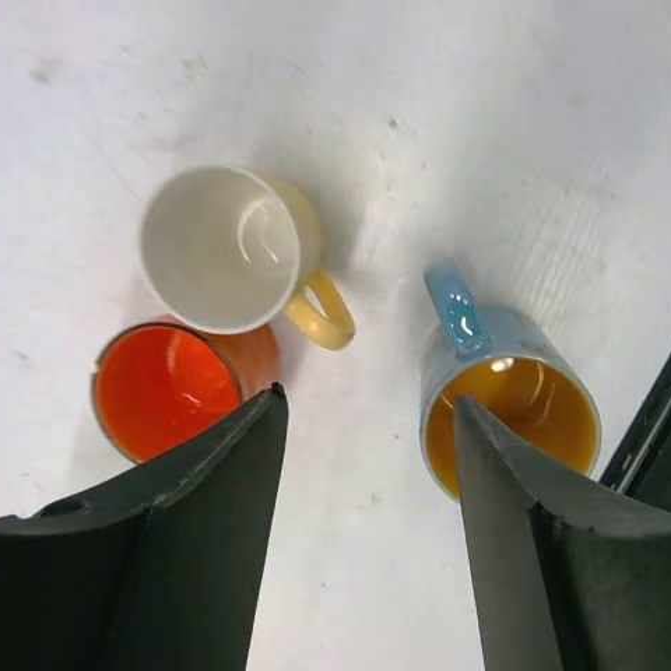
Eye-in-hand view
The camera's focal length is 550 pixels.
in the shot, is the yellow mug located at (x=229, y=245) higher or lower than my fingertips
higher
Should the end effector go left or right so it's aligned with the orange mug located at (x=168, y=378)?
left
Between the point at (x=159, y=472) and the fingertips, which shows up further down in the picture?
the point at (x=159, y=472)
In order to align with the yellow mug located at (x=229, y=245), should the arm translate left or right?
left
